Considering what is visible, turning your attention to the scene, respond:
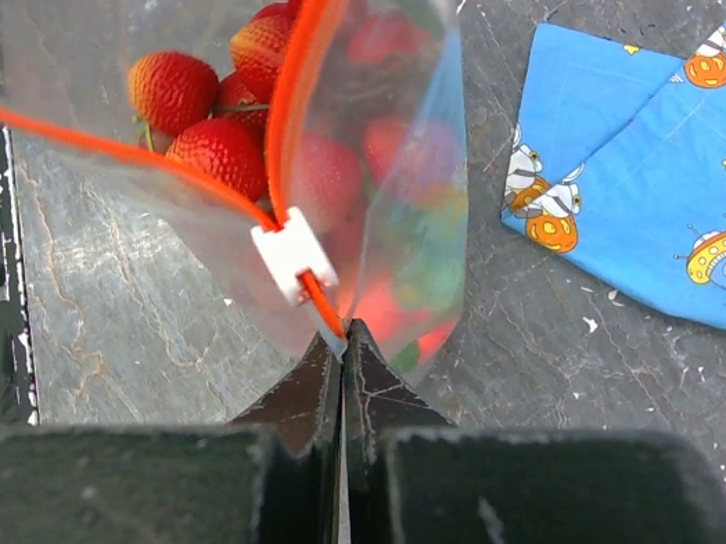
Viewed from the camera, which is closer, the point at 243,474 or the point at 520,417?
the point at 243,474

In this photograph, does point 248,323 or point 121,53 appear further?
point 121,53

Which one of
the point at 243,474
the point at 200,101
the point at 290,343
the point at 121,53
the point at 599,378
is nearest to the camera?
the point at 243,474

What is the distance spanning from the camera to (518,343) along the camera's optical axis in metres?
0.35

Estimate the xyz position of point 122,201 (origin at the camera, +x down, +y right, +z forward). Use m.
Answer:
(-0.046, -0.156, 0.345)

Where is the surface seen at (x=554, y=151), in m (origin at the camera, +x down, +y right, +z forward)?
(-0.081, 0.129, 0.365)

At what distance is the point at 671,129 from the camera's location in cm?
36.9

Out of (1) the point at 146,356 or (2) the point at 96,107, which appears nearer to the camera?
(1) the point at 146,356

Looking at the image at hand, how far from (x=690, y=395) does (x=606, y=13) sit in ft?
0.88

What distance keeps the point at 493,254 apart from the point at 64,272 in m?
0.28

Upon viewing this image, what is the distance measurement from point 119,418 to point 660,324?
1.137ft

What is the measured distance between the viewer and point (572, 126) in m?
0.37

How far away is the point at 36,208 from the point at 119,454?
1.212 ft

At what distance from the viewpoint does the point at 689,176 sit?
0.36m

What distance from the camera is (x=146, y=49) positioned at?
370 millimetres

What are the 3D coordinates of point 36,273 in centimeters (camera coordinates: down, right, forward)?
(0.1, -20.7, 33.5)

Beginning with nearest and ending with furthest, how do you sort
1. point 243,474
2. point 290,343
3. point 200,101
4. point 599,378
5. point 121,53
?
point 243,474, point 200,101, point 290,343, point 599,378, point 121,53

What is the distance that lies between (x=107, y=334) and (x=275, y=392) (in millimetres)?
279

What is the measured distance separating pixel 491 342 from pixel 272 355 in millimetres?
138

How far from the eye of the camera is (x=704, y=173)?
14.29 inches

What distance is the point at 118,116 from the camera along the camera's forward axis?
0.36 meters

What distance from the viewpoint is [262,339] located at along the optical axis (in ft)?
1.11

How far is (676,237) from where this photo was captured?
1.143 ft
